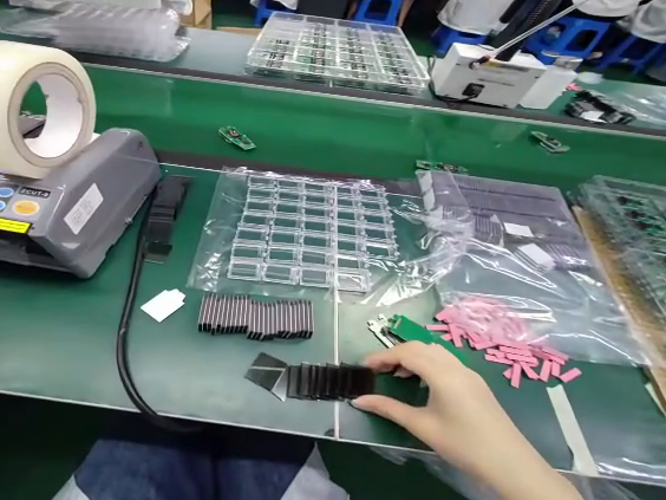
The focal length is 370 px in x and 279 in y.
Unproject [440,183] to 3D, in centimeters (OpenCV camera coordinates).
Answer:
(13.1, -11.6, 50.4)

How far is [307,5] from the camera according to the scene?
102.08 inches

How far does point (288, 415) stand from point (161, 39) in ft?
2.83

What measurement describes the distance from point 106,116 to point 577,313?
964 mm

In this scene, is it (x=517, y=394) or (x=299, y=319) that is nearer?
(x=299, y=319)

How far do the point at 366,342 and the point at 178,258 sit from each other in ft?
0.68

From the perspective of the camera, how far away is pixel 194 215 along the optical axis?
15.85 inches

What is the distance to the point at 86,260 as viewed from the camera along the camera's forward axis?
0.30 meters

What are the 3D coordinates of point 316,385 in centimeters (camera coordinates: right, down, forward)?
(-1.8, 14.3, 33.2)

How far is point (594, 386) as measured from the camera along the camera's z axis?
1.350 feet

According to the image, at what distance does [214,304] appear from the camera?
33.0cm

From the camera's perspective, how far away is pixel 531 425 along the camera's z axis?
0.38 metres

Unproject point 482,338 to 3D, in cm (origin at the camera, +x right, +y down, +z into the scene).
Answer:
(13.0, 10.4, 40.4)

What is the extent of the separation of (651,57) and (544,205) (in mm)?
4812

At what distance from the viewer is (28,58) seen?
6.79 inches

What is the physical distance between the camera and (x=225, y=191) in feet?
1.44

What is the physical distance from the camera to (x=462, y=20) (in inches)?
111.76

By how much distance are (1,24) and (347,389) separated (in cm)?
108.0

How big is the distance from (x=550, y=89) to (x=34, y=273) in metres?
0.96
